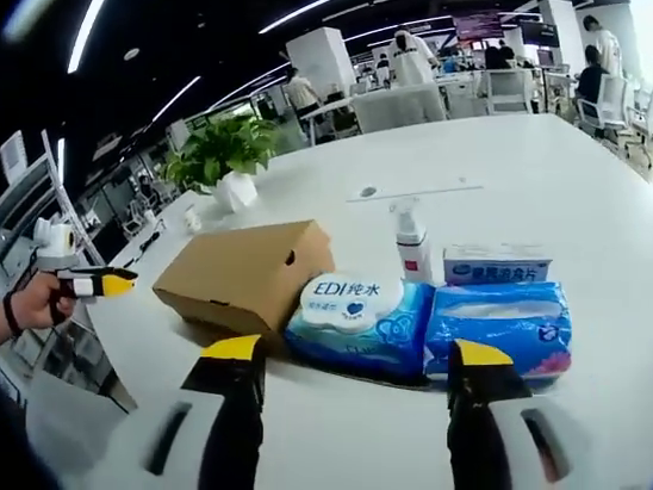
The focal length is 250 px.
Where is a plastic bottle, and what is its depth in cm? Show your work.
Location: (412, 245)
Endpoints: (397, 246), (427, 239)
Size in pixels = √((427 - 397)² + (246 - 239)²) = 31 px
Real size ≈ 3.2 cm
Distance = focal length · real size / size in pixels = 250 · 3.2 / 31 = 25.8 cm
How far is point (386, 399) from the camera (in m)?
0.197
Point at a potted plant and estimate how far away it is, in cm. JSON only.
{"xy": [217, 161], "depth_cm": 61.4}
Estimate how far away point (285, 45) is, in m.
4.661
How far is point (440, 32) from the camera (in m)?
4.580
